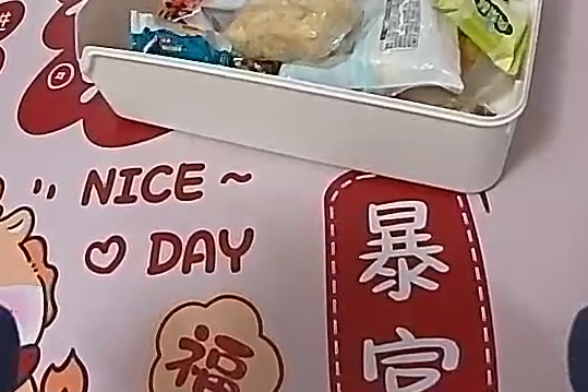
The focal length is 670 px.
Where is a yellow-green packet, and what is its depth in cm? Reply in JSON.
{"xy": [487, 16], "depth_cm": 43.2}
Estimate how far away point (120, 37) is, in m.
0.510
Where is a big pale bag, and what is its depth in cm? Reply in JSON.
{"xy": [405, 16], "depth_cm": 43.2}
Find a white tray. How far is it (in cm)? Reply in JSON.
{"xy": [291, 123], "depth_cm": 42.4}
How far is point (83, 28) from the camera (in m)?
0.471
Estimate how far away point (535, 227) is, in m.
0.398
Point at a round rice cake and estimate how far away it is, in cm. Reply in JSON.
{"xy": [295, 21], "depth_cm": 44.7}
